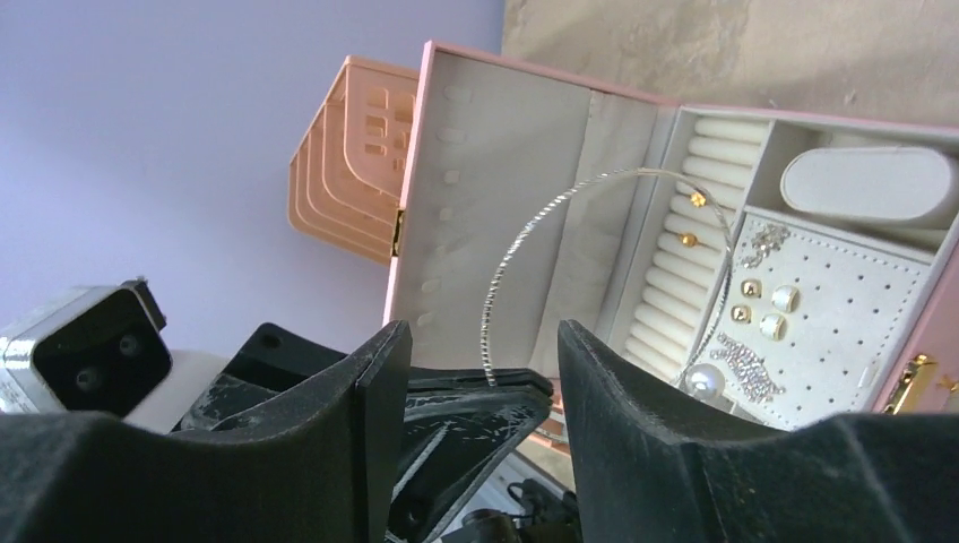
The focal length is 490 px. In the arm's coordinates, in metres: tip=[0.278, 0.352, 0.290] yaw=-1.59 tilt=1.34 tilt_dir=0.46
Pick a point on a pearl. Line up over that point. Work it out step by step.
Pearl: pixel (703, 376)
Spot straight below the gripper: (841, 338)
Error right in the image ≈ -0.082 m
Error up in the image ≈ -0.022 m
Image right, in the arm's axes = (cos(yaw), sin(yaw)) = (cos(-1.59), sin(-1.59)) = (-0.019, -1.000)
Image up, in the arm's axes = (-sin(yaw), cos(yaw)) = (1.000, -0.019)
Move = error right · image right + error up · image up = -0.082 · (-0.019, -1.000) + (-0.022) · (1.000, -0.019) = (-0.020, 0.082) m
New position = tip + move = (0.278, 0.352) + (-0.020, 0.082) = (0.258, 0.434) m
Distance to move = √((-0.020)² + 0.082²) = 0.084 m
Already lined up (within 0.02 m)? 0.084 ≥ 0.02, so no
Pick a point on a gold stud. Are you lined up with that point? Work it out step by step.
Gold stud: pixel (750, 287)
Spot straight below the gripper: (841, 338)
Error right in the image ≈ -0.046 m
Error up in the image ≈ 0.030 m
Image right, in the arm's axes = (cos(yaw), sin(yaw)) = (cos(-1.59), sin(-1.59)) = (-0.019, -1.000)
Image up, in the arm's axes = (-sin(yaw), cos(yaw)) = (1.000, -0.019)
Move = error right · image right + error up · image up = -0.046 · (-0.019, -1.000) + 0.030 · (1.000, -0.019) = (0.031, 0.045) m
New position = tip + move = (0.278, 0.352) + (0.031, 0.045) = (0.309, 0.397) m
Distance to move = √(0.031² + 0.045²) = 0.055 m
Lined up (within 0.02 m)? 0.055 ≥ 0.02, so no
